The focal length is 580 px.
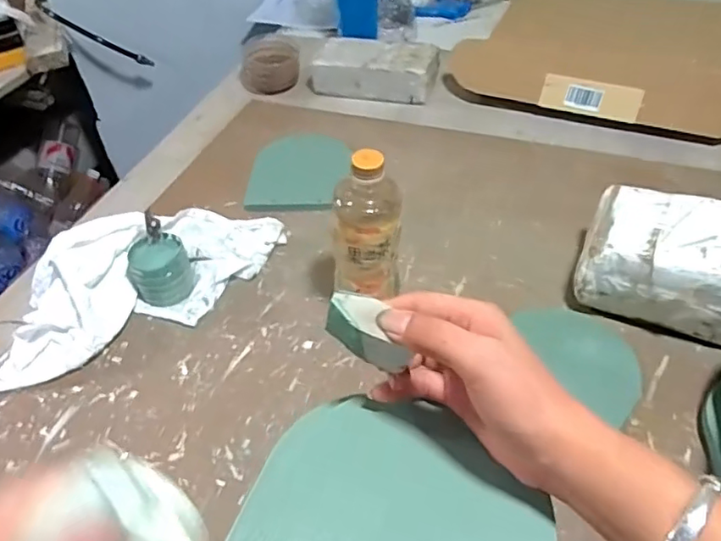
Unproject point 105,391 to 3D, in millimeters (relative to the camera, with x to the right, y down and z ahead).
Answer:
(-275, 130, 609)

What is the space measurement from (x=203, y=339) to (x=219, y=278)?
3.53 inches

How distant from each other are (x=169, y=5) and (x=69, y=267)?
101.1 centimetres

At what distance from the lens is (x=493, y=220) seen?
780mm

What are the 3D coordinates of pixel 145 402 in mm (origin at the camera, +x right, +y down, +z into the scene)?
(-228, 139, 601)

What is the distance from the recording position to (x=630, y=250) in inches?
23.55

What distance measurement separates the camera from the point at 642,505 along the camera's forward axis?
0.261 meters

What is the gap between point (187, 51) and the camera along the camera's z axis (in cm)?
151.0

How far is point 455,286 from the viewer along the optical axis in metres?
0.708

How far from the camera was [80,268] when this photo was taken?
667 mm

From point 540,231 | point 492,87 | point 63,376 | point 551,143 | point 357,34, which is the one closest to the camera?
point 63,376

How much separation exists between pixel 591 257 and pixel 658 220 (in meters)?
0.077

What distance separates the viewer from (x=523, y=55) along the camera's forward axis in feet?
3.178

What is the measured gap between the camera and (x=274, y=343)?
2.139 ft

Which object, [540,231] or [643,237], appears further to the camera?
[540,231]

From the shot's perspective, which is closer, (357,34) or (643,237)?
(643,237)

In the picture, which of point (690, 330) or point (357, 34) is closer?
point (690, 330)

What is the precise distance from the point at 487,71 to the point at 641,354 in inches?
22.26

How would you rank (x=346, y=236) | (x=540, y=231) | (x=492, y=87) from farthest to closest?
(x=492, y=87), (x=540, y=231), (x=346, y=236)

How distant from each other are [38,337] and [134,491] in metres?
0.531

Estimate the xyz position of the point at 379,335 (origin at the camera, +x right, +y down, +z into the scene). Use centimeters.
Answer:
(1.0, 3.4, 30.8)

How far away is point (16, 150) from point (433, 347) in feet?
5.765

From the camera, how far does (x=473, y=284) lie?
70.6 centimetres
